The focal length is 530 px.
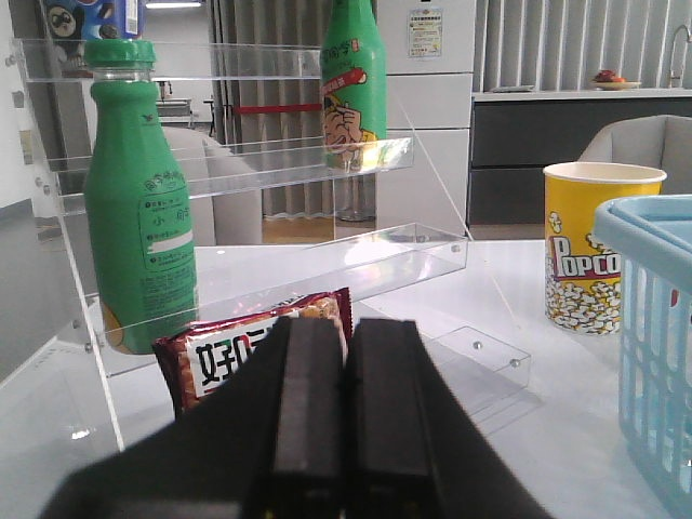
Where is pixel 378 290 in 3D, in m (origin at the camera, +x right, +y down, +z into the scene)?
(0.028, 0.048, 0.468)

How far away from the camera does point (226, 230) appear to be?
1.67 meters

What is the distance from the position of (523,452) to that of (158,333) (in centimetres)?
28.4

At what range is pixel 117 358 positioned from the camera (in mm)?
350

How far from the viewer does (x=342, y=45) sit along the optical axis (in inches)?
19.64

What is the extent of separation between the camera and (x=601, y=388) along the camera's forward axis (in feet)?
1.61

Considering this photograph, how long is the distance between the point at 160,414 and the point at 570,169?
50.5 centimetres

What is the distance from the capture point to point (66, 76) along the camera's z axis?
440 mm

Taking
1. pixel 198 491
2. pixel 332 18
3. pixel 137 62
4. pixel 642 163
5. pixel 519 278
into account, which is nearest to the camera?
pixel 198 491

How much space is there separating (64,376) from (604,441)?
0.49 metres

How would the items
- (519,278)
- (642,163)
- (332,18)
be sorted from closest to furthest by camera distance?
(332,18) → (519,278) → (642,163)

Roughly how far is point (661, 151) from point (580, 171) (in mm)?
1176

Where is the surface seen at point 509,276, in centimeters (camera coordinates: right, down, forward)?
(23.6, 5.9, 77.0)

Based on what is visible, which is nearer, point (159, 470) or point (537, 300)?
point (159, 470)

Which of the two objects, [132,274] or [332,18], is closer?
[132,274]

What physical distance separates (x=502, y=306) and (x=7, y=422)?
537mm

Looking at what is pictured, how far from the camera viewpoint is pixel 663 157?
1.58m

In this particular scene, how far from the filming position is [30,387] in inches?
20.16

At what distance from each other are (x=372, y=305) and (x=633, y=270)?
366 mm

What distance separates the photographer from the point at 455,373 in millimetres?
519

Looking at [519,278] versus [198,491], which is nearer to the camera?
[198,491]

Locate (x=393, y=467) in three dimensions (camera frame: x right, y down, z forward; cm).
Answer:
(0.6, 3.1, 7.0)

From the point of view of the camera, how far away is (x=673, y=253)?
286mm
